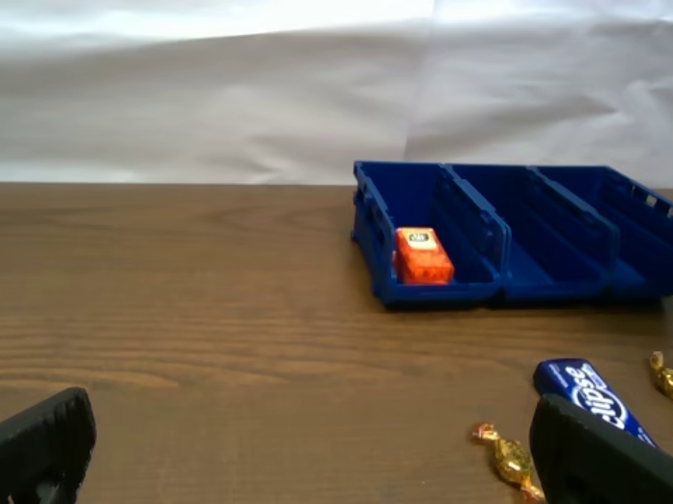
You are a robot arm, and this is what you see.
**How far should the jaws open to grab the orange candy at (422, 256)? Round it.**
5 cm.

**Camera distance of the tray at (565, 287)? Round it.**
40 cm.

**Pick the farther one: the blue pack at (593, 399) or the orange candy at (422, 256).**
The orange candy.

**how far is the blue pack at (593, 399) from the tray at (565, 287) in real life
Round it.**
13 cm.

